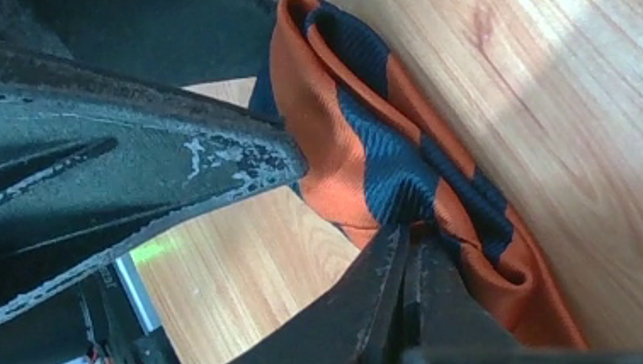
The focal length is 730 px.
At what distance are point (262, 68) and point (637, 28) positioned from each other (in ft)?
0.291

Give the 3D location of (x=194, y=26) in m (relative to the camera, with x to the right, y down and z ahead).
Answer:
(-0.028, -0.036, 0.173)

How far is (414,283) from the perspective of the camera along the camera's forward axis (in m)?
0.113

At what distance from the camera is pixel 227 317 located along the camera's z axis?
285 millimetres

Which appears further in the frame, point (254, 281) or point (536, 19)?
point (254, 281)

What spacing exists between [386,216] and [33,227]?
7.0cm

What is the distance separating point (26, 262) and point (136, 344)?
23.2cm

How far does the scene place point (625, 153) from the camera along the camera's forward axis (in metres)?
0.112

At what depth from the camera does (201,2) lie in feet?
0.553

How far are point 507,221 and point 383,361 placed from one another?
5.4cm

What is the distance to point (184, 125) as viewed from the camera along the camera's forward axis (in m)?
0.137

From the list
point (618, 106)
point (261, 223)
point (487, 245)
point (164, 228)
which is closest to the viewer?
point (618, 106)

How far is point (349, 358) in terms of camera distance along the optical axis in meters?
0.085

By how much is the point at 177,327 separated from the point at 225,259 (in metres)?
0.084

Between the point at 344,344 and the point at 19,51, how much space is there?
0.081m

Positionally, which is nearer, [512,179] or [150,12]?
[512,179]

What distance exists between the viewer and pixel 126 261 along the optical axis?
382 mm

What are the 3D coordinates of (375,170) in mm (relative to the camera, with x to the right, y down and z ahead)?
(11, -2, 143)

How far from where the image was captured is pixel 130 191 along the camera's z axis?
149mm

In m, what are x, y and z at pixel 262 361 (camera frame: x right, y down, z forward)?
(-0.006, 0.020, 0.086)

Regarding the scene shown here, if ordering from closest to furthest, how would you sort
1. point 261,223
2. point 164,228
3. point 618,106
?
1. point 618,106
2. point 164,228
3. point 261,223

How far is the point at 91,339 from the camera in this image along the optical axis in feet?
1.283

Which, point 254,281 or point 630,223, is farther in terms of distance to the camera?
point 254,281
